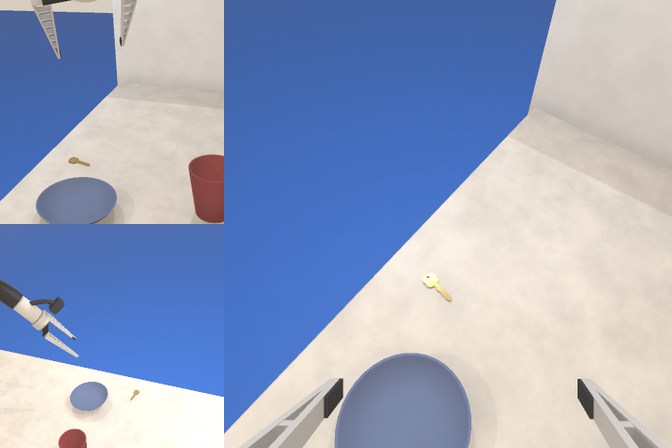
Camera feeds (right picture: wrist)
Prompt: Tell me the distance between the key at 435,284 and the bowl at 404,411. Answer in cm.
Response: roughly 16.0 cm

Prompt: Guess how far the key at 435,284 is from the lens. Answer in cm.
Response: roughly 46.5 cm

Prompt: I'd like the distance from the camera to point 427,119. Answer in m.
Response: roughly 1.789 m

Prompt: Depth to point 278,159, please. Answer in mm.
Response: roughly 1607 mm

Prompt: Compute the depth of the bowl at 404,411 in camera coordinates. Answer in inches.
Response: roughly 14.8 in

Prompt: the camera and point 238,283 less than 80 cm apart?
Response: no

